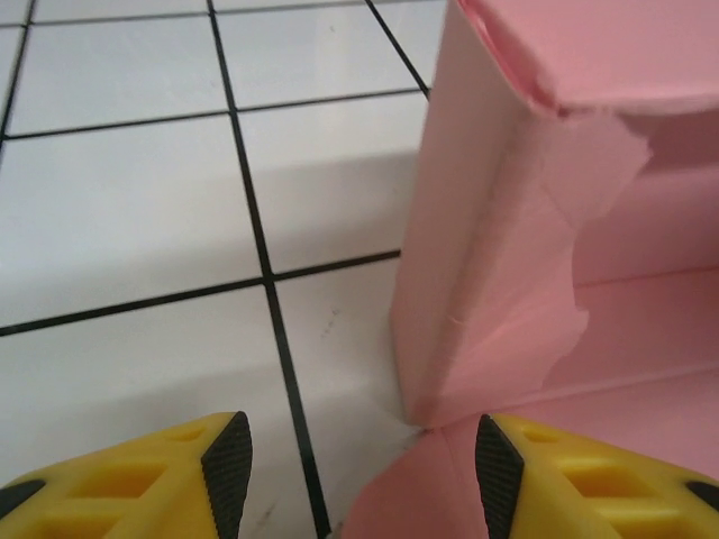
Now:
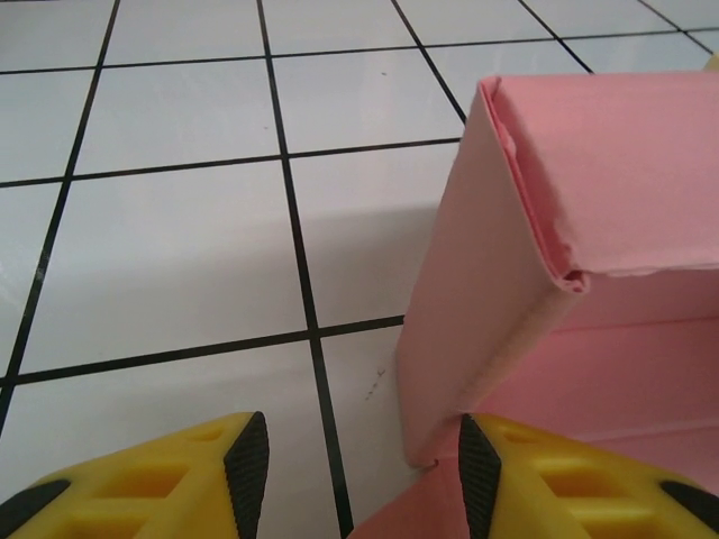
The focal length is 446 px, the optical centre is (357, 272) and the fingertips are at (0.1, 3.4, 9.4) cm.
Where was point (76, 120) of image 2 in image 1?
[5, 80]
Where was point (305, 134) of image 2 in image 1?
[254, 88]
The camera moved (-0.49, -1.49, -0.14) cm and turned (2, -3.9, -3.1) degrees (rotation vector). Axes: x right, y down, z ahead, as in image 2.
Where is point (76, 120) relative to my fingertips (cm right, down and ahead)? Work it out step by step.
In image 1: (5, 80)
Lens distortion: small
Without the rotation = (5, 80) rotated by (-2, 3.9, 3.1) degrees = (66, 90)
Parallax in y = 90 - 120 = -30 px
Pixels from centre = 90 - 272 = -182 px
Depth = (focal length × move down - pixels from centre × move ahead) / parallax = (446 × (-1.49) - (-182) × (-0.14)) / (-30) = (-664.54 - 25.48) / (-30) = -690.02 / (-30) = 23.0 cm
Right of the camera ≈ -14.7 cm
Down from the camera ≈ -7.9 cm
From the fingertips = (right, down, depth) - fingertips = (-14.7, -7.9, 23.0) - (0.1, 3.4, 9.4) = (-14.8, -11.3, 13.6) cm
Between the fingers? no
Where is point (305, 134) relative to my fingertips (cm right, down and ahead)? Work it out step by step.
In image 1: (254, 88)
Lens distortion: small
Without the rotation = (254, 88) rotated by (-2, 3.9, 3.1) degrees = (296, 104)
Parallax in y = 104 - 134 = -30 px
Pixels from centre = 104 - 272 = -168 px
Depth = (focal length × move down - pixels from centre × move ahead) / parallax = (446 × (-1.49) - (-168) × (-0.14)) / (-30) = (-664.54 - 23.52) / (-30) = -688.06 / (-30) = 22.9 cm
Right of the camera = (x - centre x) × depth / focal length = (305 - 357) × 22.9 / 446 = -2.7 cm
Down from the camera = (y - centre y) × depth / focal length = (134 - 272) × 22.9 / 446 = -7.1 cm
From the fingertips = (right, down, depth) - fingertips = (-2.7, -7.1, 22.9) - (0.1, 3.4, 9.4) = (-2.8, -10.5, 13.5) cm
Between the fingers? no
